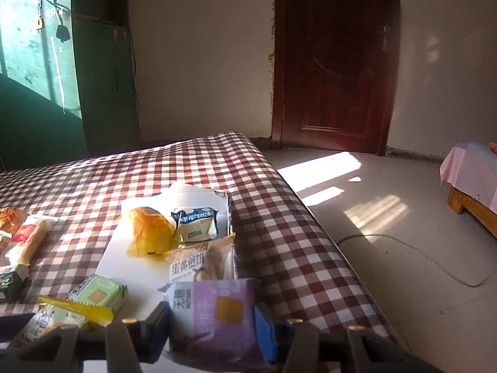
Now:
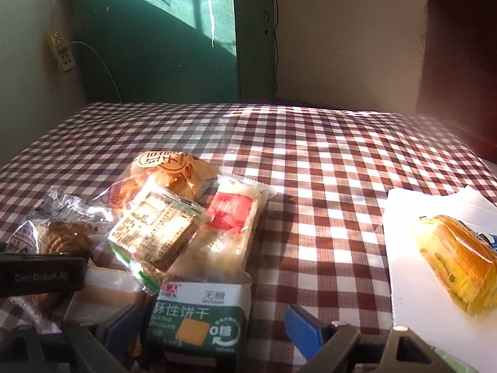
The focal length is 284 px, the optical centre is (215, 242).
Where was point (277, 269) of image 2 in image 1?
[45, 257]
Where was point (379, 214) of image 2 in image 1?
[120, 218]
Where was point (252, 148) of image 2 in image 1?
[60, 195]
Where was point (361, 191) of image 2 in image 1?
[116, 207]
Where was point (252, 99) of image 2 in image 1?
[103, 151]
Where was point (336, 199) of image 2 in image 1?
[96, 215]
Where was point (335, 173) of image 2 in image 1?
[104, 200]
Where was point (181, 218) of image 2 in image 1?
out of view
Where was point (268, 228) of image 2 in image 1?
[49, 239]
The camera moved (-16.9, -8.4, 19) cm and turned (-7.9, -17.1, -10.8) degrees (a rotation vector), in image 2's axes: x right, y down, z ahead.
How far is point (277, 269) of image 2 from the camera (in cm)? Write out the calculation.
Match in image 1: (45, 257)
Lens distortion: too large to triangulate
Estimated depth ≈ 20.6 cm
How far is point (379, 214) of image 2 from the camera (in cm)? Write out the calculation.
Match in image 1: (120, 218)
Lens distortion: too large to triangulate
Estimated depth ≈ 24.9 cm
